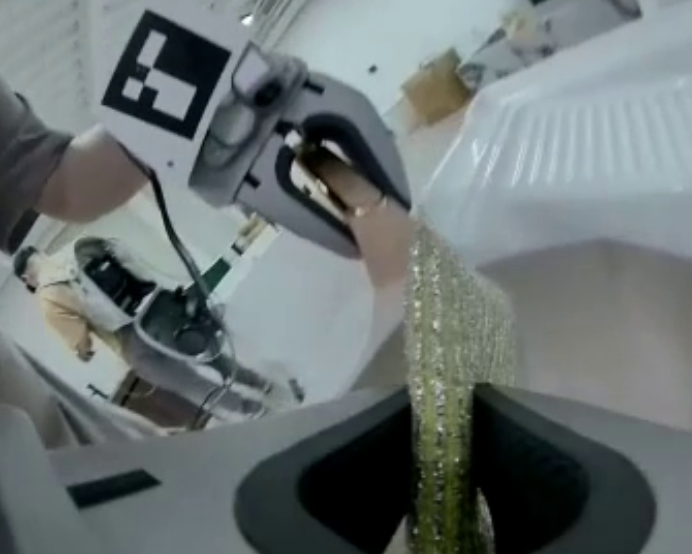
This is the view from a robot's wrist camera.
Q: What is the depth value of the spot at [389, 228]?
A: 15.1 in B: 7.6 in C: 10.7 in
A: B: 7.6 in
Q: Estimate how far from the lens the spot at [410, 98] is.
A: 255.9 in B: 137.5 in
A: B: 137.5 in
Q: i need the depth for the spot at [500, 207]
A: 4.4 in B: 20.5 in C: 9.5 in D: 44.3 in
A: C: 9.5 in
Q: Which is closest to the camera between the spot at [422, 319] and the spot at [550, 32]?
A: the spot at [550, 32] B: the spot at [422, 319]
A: B: the spot at [422, 319]
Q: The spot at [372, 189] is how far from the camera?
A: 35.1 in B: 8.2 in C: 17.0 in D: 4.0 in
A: B: 8.2 in
